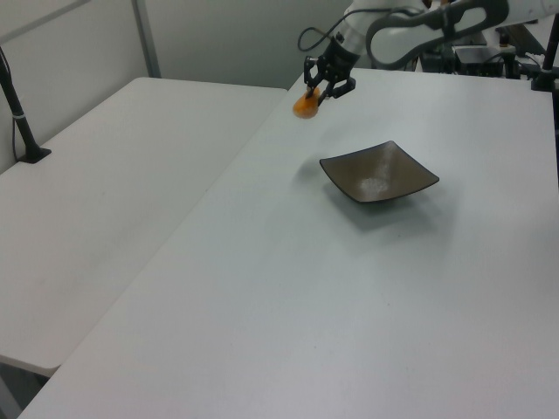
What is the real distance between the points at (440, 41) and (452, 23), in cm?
3.7
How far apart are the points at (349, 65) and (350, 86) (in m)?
0.072
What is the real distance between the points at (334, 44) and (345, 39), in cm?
3.7
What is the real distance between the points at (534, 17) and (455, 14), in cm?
13.9
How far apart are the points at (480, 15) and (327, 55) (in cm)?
35.6
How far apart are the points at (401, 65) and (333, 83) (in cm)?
24.2
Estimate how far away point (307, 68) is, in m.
1.230
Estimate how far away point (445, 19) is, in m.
0.948
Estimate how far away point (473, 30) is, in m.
0.944
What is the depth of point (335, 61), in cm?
117.8
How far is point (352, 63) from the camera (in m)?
1.183
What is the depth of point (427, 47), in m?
0.985
